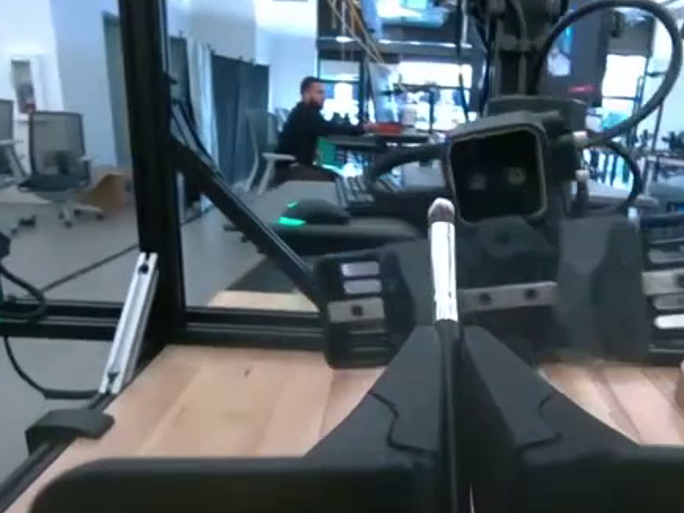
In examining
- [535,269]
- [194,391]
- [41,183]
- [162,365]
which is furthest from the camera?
[41,183]

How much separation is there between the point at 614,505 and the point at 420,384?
3.8cm

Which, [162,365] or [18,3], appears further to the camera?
[18,3]

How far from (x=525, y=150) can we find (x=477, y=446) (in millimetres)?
171

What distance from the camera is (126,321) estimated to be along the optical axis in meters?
0.544

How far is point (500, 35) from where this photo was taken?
348 mm

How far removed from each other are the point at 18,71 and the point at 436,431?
571.4 cm

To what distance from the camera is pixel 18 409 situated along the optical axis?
1.991 metres

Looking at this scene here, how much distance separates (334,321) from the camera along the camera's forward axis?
0.790 feet

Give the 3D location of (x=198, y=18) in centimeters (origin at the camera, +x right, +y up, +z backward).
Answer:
(-139.4, 235.5, -524.8)

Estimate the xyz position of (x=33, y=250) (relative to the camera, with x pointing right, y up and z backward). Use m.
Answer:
(-2.230, 0.038, -3.971)

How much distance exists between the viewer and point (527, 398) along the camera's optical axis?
71 mm

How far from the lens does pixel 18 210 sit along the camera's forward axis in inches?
185.67

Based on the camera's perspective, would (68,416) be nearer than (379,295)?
No

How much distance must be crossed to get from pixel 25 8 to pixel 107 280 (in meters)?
2.894

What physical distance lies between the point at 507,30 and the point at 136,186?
0.402 meters

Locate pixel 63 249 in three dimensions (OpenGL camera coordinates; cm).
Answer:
(-205.1, 5.0, -402.7)

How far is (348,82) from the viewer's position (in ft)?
15.670

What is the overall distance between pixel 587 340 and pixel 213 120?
18.596 ft

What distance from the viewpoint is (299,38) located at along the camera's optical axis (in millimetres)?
5151

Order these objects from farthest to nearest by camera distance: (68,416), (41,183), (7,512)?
1. (41,183)
2. (68,416)
3. (7,512)

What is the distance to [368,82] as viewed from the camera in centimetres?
471.1

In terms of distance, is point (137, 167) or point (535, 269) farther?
point (137, 167)
